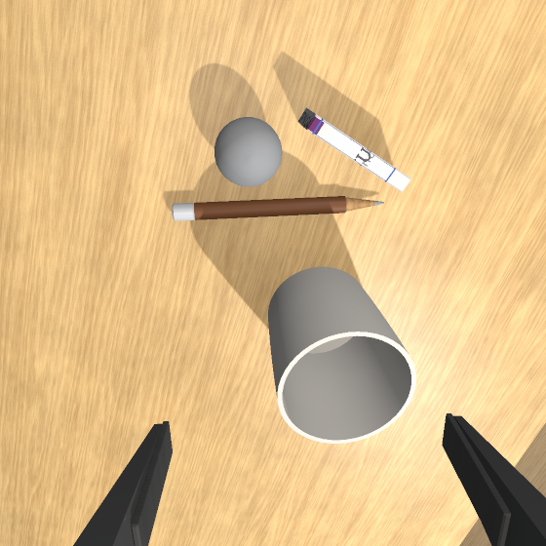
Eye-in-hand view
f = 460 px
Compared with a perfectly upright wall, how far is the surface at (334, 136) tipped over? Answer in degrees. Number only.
89
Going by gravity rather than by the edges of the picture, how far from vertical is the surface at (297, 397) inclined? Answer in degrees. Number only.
2
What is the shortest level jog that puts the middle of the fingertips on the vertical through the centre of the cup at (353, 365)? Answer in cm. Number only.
9
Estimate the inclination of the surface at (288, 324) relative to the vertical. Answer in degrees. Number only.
2
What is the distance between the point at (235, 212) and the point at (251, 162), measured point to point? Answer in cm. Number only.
5
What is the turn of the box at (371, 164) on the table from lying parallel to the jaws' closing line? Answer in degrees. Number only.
33
